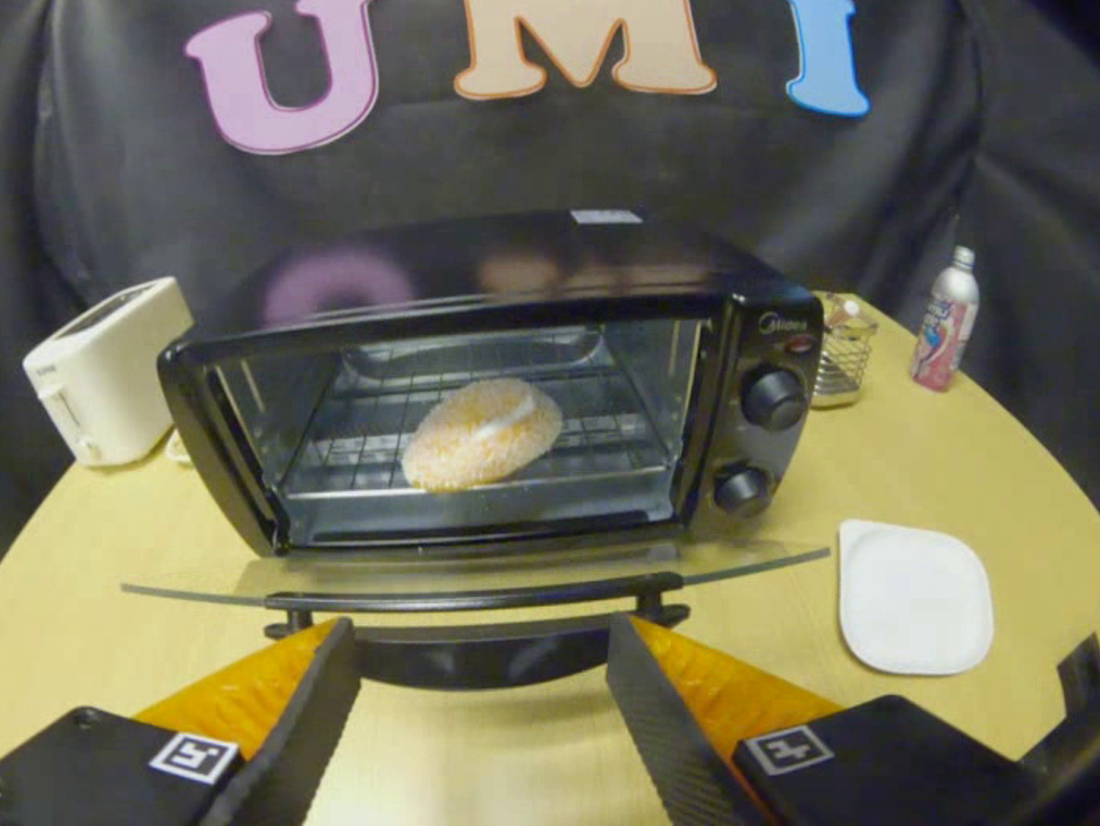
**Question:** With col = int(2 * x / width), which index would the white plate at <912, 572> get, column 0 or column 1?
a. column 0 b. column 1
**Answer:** b

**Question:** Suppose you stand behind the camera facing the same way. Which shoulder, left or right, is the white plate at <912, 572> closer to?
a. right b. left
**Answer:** a

